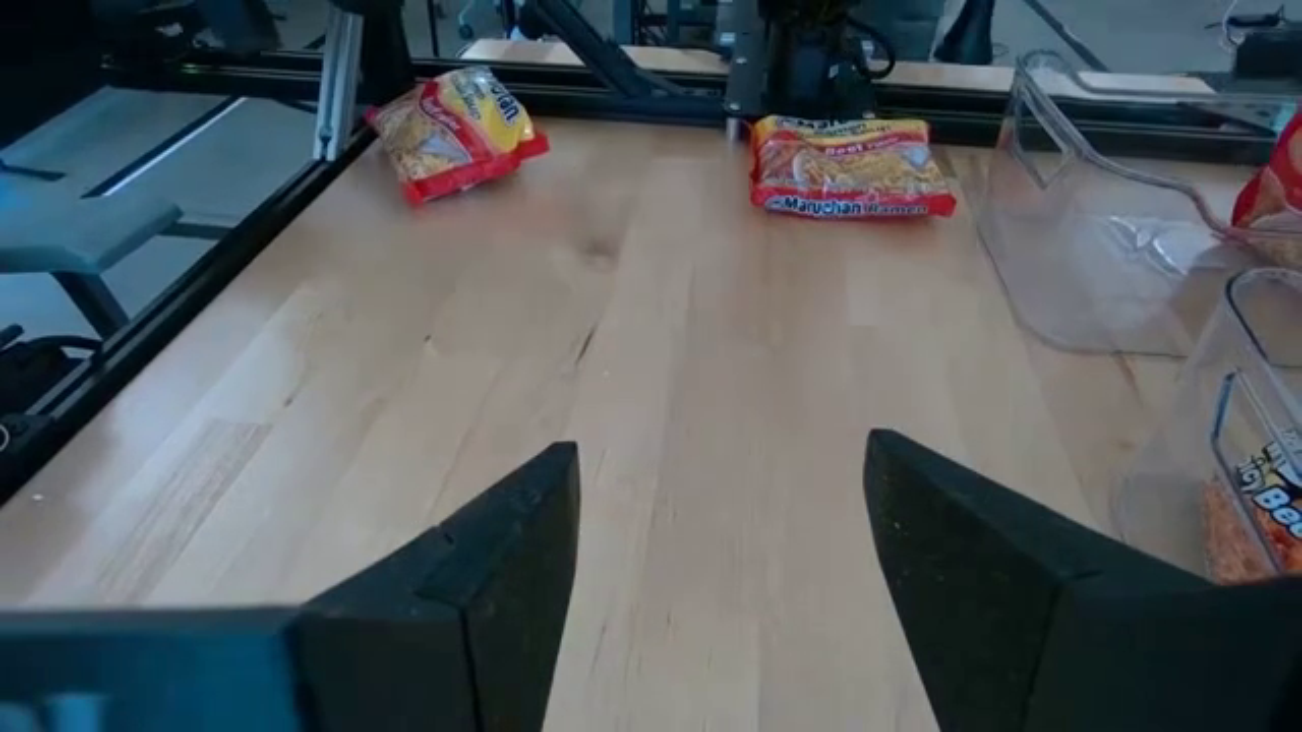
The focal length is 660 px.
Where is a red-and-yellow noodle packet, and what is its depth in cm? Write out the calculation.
Pixel: (851, 169)
Endpoints: (754, 165), (941, 171)
Size in the image = √((941 − 754)² + (171 − 165)²) = 187 px
Actual size ≈ 12.7 cm
Depth = focal length × actual size / size in the image = 660 × 12.7 / 187 = 44.8 cm
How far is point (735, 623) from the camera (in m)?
0.245
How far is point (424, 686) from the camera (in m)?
0.050
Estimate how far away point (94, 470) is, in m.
0.295
